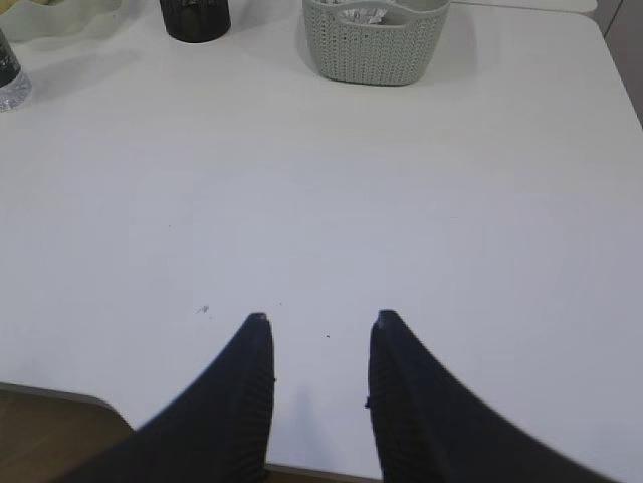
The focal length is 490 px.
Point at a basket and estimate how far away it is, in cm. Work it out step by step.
Position in the image: (377, 45)
Endpoints: (307, 43), (437, 43)
Apparent size = 437 - 307 = 130 px
Physical size ≈ 13.4 cm
Distance = focal length × physical size / apparent size = 490 × 13.4 / 130 = 50.5 cm
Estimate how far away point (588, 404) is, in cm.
32.8
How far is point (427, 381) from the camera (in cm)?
8.5
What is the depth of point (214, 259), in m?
0.396
